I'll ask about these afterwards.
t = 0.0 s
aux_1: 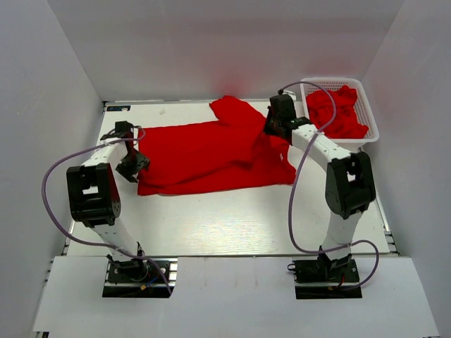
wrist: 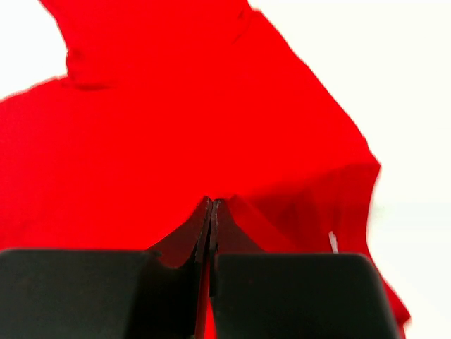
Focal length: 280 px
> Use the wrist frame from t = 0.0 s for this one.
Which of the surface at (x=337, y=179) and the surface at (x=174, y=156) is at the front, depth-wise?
The surface at (x=337, y=179) is closer.
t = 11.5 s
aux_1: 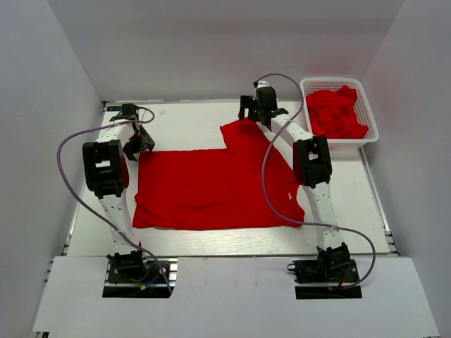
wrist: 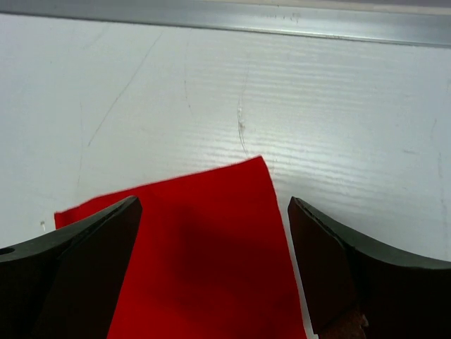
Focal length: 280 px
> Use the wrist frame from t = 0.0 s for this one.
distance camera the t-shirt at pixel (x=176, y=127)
Roughly 276 mm from the viewpoint.
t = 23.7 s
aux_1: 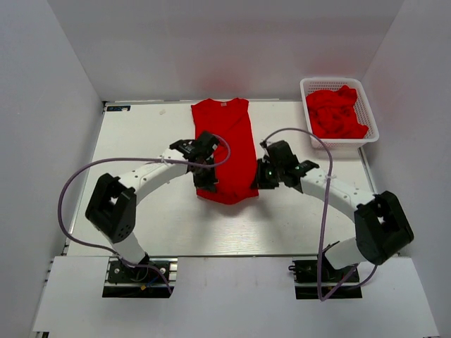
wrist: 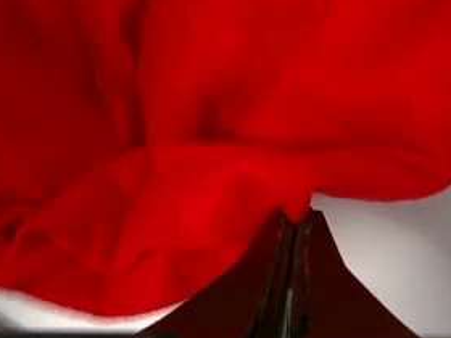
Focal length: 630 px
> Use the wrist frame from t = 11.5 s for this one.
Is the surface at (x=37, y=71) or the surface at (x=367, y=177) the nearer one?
The surface at (x=367, y=177) is nearer the lens.
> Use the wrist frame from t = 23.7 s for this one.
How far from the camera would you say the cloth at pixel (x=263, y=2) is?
The cloth at pixel (x=263, y=2) sits about 202 mm away.
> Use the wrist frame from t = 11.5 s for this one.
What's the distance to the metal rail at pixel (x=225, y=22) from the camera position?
Roughly 192 mm from the viewpoint.
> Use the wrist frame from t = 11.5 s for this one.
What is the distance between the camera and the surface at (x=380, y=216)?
Estimated at 162 mm.
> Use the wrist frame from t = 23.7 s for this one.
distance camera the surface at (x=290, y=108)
I'd estimate 204 mm.
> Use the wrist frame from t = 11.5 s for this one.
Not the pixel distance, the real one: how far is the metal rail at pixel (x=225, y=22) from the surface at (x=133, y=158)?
About 116 mm, straight-line.
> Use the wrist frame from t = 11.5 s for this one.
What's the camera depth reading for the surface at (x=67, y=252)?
Around 81 mm.
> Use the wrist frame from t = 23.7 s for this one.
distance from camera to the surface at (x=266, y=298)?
I'd estimate 92 mm.
